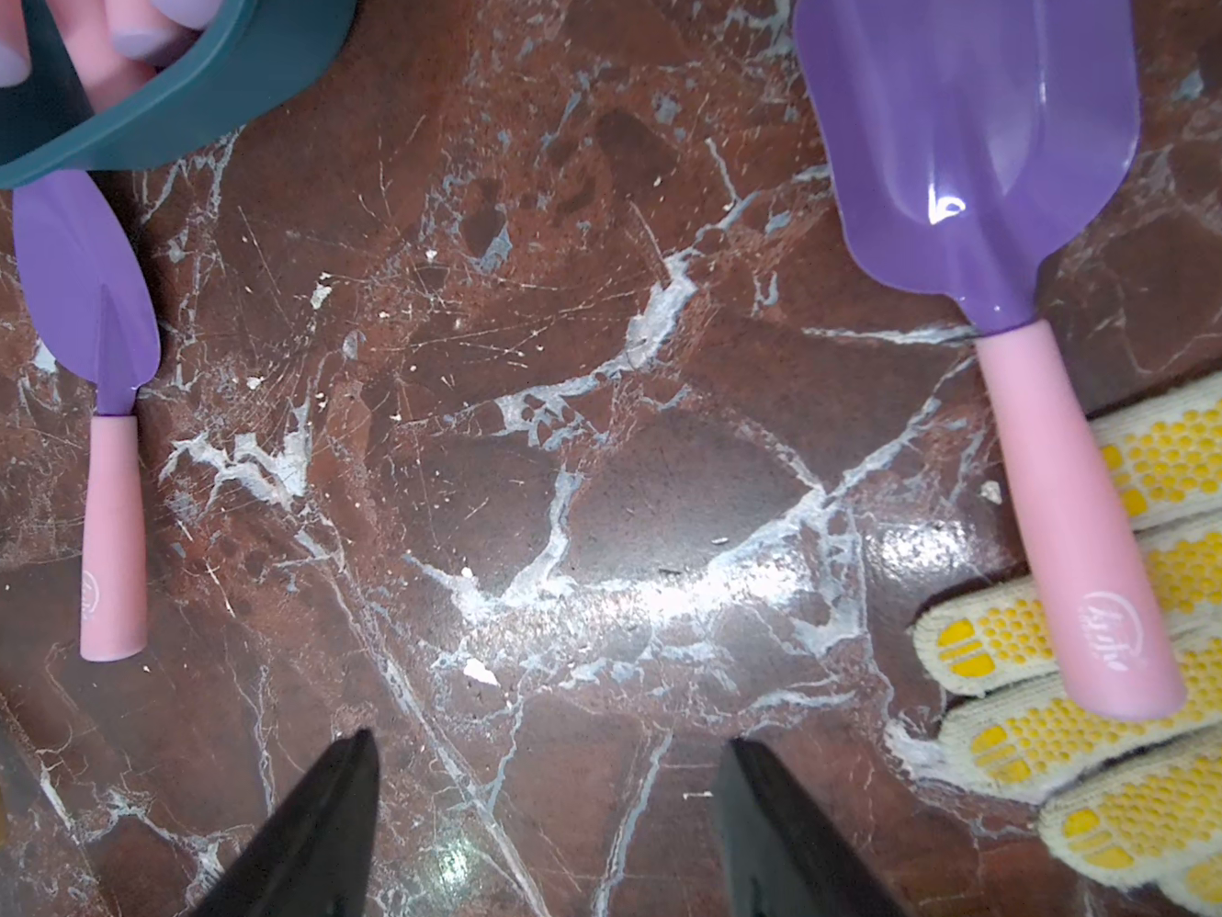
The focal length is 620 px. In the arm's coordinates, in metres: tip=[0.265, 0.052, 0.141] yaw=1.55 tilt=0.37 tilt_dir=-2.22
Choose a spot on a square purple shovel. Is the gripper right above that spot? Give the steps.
Square purple shovel: at (990, 124)
Going straight down, the gripper lands at: (662, 466)
Error right in the image ≈ 0.083 m
Error up in the image ≈ 0.102 m
Image right, in the arm's axes = (cos(yaw), sin(yaw)) = (cos(1.55), sin(1.55)) = (0.021, 1.000)
Image up, in the arm's axes = (-sin(yaw), cos(yaw)) = (-1.000, 0.021)
Move = error right * image right + error up * image up = 0.083 * (0.021, 1.000) + 0.102 * (-1.000, 0.021) = (-0.100, 0.085) m
Target = tip + move = (0.265, 0.052) + (-0.100, 0.085) = (0.165, 0.137) m
Distance to move = sqrt((-0.100)^2 + 0.085^2) = 0.131 m
Lined up (within 0.02 m)? 0.131 >= 0.02, so no
